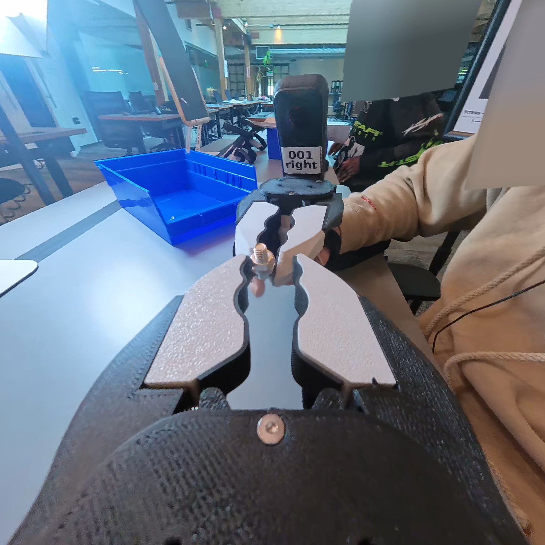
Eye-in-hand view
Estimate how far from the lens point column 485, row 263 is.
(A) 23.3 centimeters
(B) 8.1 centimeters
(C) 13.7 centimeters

(A)

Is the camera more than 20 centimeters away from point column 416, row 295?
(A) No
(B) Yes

(B)

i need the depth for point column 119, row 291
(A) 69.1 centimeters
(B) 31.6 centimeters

(B)

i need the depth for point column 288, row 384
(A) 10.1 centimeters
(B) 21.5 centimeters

(B)

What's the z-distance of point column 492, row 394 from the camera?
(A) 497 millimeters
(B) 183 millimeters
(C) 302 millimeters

(B)

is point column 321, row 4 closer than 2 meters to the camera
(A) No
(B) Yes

(A)

